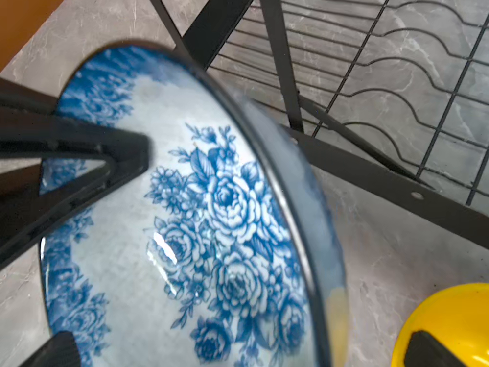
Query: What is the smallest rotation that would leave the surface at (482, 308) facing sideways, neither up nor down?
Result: 38 deg
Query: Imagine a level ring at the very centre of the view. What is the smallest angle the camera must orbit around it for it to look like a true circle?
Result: 28 deg
